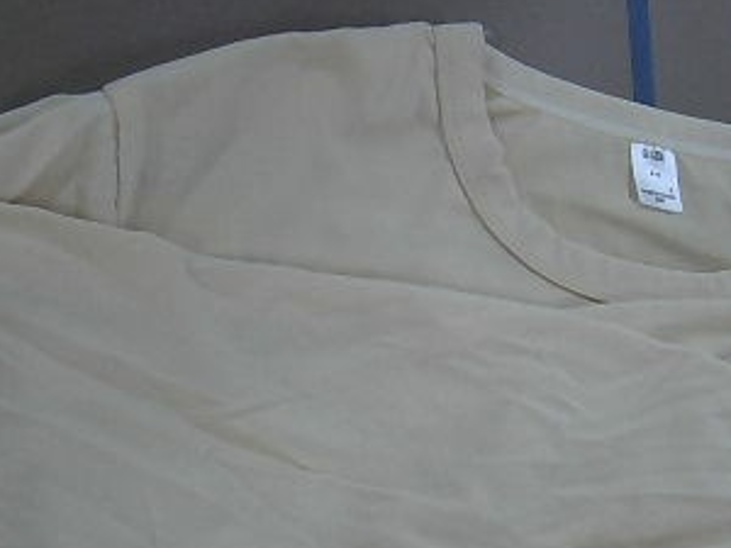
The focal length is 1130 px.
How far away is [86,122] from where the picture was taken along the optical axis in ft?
1.065

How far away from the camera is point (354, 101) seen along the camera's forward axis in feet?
1.199

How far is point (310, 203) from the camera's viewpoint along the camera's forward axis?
0.347 metres

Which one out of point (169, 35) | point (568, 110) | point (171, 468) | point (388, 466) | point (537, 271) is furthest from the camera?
point (568, 110)

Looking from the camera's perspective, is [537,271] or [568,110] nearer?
[537,271]

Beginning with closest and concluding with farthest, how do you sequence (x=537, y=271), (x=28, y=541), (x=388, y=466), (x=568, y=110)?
1. (x=28, y=541)
2. (x=388, y=466)
3. (x=537, y=271)
4. (x=568, y=110)

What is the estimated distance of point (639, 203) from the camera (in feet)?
1.316

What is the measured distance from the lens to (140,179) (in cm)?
32.7

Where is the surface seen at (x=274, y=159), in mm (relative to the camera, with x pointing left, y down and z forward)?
(27, -34, 346)

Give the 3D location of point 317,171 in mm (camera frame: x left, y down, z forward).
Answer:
(14, -31, 351)

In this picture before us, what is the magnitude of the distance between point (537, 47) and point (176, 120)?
13.9 cm

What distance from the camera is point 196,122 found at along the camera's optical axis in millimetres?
340

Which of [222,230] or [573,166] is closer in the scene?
[222,230]

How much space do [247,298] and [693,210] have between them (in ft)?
0.582

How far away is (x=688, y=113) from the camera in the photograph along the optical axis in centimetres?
42.9

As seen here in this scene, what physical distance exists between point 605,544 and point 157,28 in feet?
0.674

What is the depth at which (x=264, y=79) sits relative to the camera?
1.162 feet

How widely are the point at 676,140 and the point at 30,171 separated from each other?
231mm

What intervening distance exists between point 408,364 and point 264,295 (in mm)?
48

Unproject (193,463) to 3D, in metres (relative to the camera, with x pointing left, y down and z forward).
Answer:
(0.046, 0.051, 0.303)

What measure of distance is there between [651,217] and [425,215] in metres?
0.092

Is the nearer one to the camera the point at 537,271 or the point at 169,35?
the point at 169,35

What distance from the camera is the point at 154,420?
30.4cm
